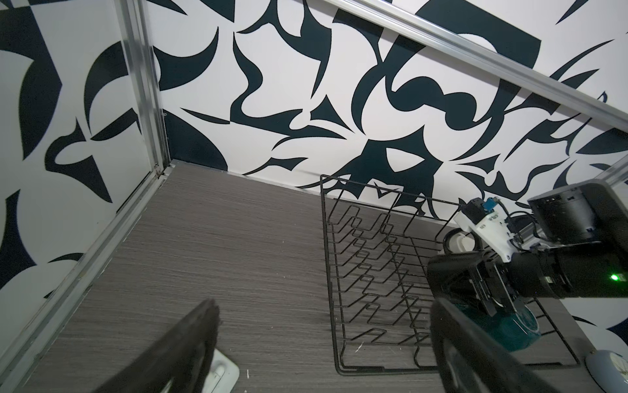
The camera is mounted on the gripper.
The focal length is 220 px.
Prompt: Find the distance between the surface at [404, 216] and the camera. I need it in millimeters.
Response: 673 mm

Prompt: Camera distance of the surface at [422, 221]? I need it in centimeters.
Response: 68.9 cm

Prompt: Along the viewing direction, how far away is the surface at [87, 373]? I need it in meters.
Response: 0.269 m

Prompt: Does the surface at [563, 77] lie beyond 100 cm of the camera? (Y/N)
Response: N

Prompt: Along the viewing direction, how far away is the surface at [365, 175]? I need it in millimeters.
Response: 627 mm

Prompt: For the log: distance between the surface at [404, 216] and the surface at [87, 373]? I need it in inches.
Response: 27.0 in

